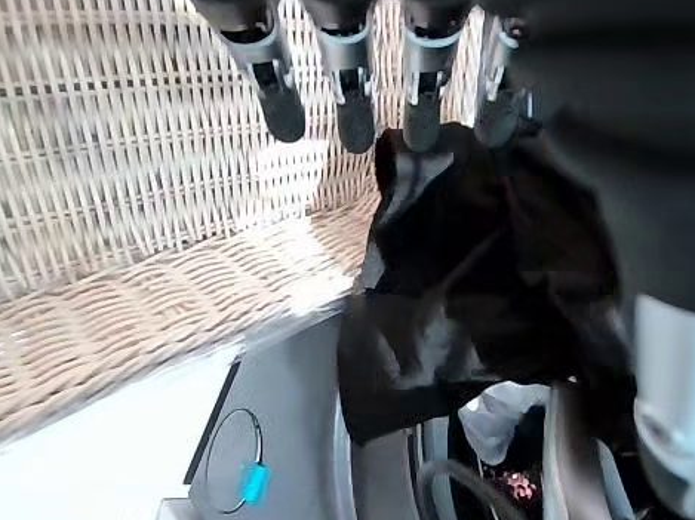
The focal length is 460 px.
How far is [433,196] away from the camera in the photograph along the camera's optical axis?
21.0 centimetres

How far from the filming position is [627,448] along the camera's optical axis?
0.713 feet

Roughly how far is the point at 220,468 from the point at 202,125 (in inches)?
17.07

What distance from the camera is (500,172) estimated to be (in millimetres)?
214

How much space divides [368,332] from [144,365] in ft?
0.34

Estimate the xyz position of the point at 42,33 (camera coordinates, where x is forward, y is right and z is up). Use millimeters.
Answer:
(202, -127, 95)

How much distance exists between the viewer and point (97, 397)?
7.69 inches

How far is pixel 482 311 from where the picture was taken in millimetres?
212

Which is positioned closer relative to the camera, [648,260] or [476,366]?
[648,260]

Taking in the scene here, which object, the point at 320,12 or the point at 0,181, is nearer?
the point at 320,12

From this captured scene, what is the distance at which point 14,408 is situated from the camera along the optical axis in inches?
7.26

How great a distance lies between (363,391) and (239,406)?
34.2 cm

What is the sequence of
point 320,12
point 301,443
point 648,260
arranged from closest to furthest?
point 648,260 < point 320,12 < point 301,443

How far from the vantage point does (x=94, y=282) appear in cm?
24.3

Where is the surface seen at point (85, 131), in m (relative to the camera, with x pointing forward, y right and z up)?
(0.223, -0.121, 0.060)

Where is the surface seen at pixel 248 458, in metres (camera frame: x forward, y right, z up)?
(0.507, -0.108, -0.217)

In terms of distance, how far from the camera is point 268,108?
0.14 metres

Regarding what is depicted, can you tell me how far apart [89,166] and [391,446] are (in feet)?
1.02

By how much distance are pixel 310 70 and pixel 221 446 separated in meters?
0.44

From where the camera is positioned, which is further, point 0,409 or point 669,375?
point 0,409

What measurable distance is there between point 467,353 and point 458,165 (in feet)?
0.28

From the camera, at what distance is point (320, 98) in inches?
11.59

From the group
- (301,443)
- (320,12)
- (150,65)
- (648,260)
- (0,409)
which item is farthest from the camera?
(301,443)
